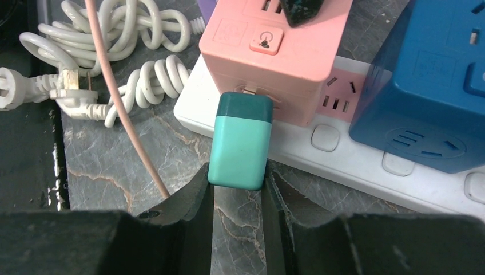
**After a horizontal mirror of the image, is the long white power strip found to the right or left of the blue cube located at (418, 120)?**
right

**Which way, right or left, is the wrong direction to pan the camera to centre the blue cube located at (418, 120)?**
left

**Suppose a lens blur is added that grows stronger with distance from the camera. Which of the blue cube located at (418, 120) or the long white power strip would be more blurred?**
the long white power strip

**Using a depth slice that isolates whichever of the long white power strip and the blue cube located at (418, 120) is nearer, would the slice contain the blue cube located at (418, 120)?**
yes

